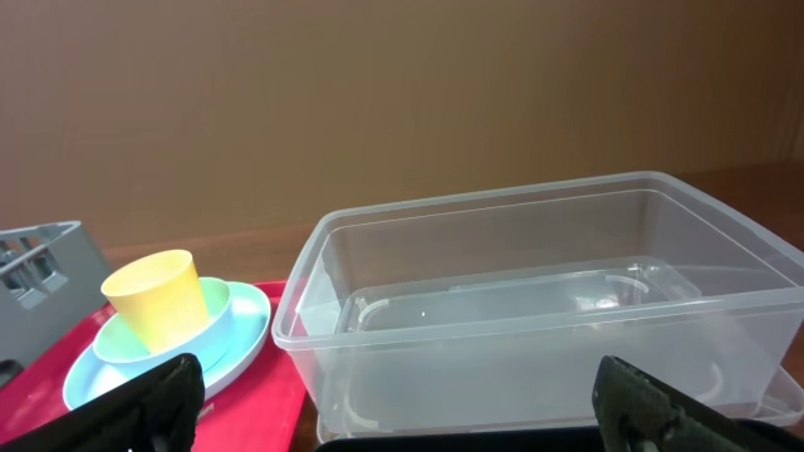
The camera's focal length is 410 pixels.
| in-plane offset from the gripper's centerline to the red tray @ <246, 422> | 4.6 inches left, 7.6 inches down |
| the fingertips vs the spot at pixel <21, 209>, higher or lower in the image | lower |
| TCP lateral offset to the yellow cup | 8.0 inches left |
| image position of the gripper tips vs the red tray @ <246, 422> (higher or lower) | higher |
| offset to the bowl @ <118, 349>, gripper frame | 9.6 inches left, 6.8 inches down, 7.9 inches forward |
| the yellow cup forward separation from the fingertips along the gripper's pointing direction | 8.2 inches |
